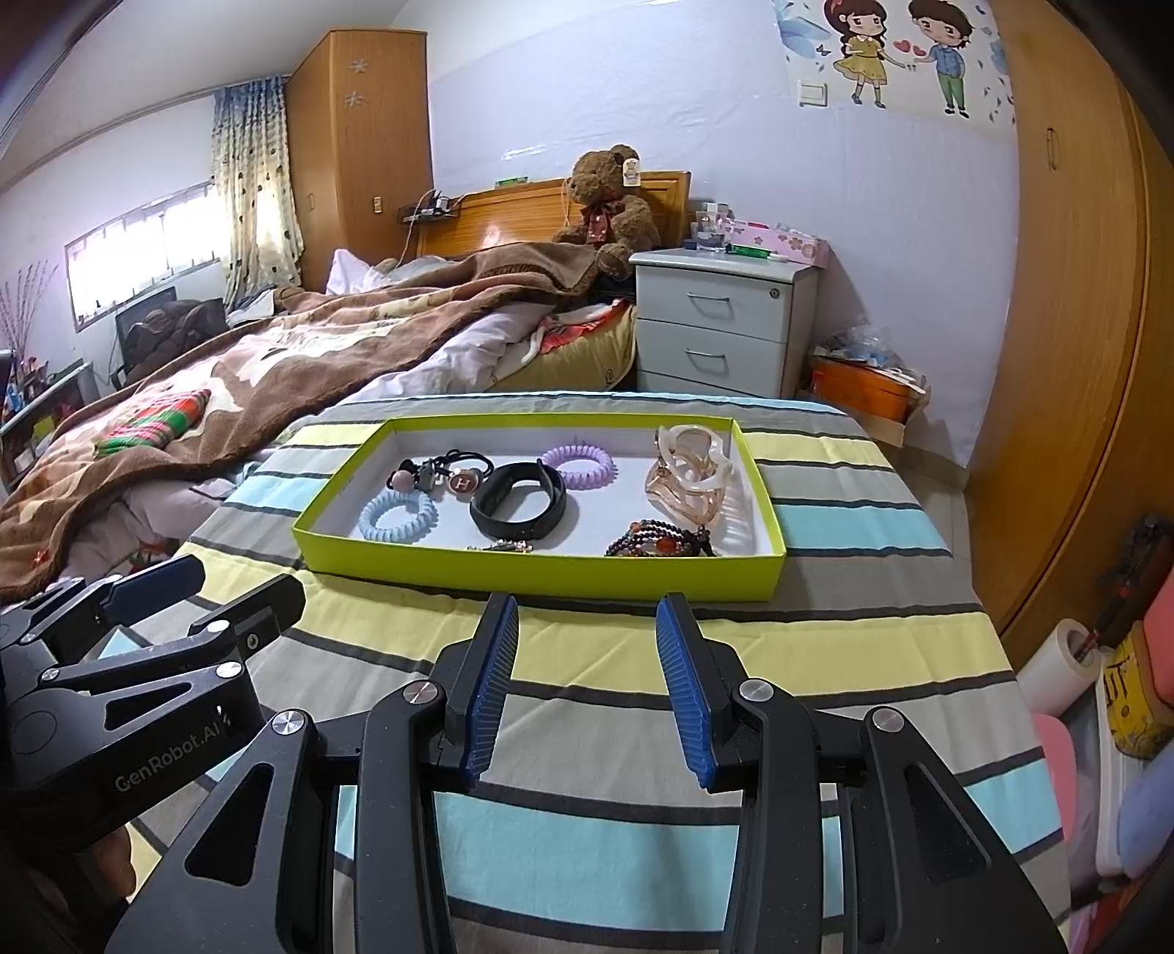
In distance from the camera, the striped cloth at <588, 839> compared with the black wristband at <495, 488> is closer.
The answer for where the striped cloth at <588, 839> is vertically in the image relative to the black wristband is down.
